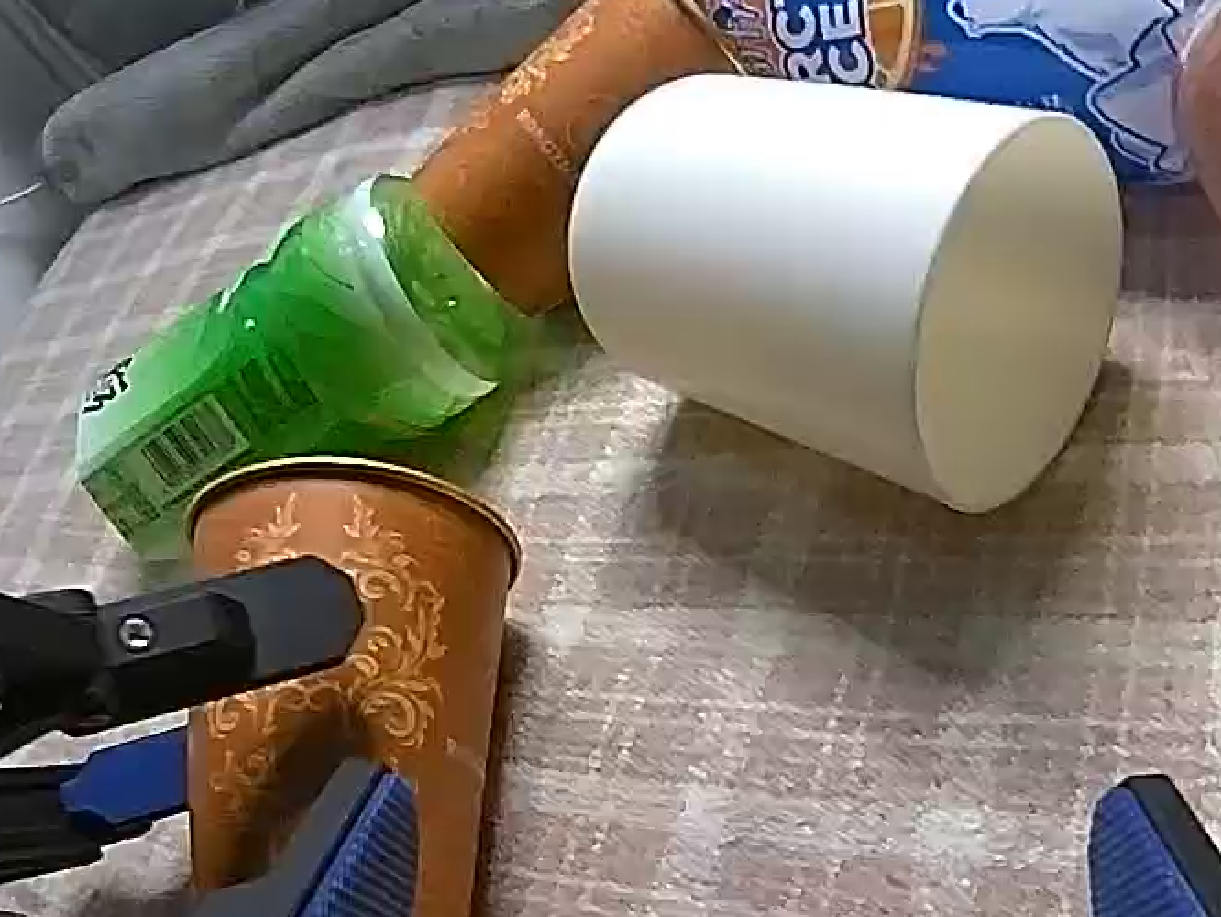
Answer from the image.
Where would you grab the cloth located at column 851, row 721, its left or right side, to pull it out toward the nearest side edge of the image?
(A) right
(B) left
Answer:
A
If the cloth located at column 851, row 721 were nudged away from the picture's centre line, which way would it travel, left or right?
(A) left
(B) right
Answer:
B
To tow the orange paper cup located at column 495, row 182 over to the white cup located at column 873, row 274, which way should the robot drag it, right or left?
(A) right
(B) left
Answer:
A
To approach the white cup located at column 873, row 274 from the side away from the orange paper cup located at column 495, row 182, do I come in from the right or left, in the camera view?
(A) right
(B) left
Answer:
A
